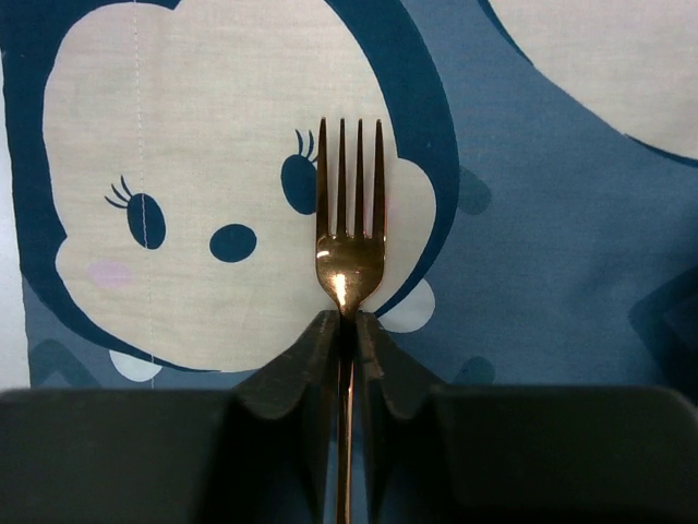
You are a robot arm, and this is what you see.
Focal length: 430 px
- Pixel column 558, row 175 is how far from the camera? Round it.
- The camera is 13 centimetres from pixel column 558, row 175.
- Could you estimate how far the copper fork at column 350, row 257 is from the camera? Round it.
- Maybe 14 centimetres.
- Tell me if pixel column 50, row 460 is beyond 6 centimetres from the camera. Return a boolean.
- False
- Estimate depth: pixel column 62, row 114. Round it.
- Depth: 14 centimetres.
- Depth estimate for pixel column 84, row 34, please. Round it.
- That's 14 centimetres.
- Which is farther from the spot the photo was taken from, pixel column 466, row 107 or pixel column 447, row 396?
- Pixel column 466, row 107 is further away.
